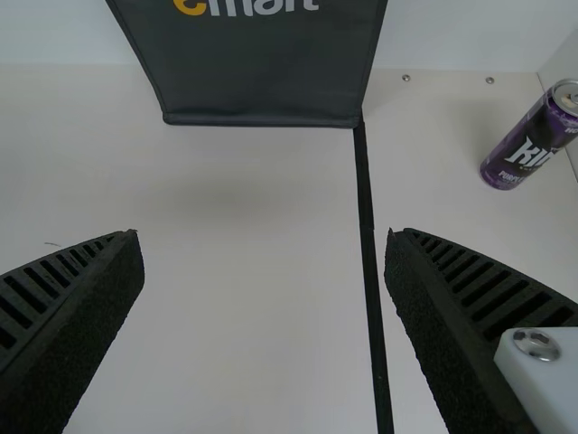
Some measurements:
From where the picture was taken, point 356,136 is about 53.5 centimetres away.
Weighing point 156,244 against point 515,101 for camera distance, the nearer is point 156,244.
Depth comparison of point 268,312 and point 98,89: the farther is point 98,89.
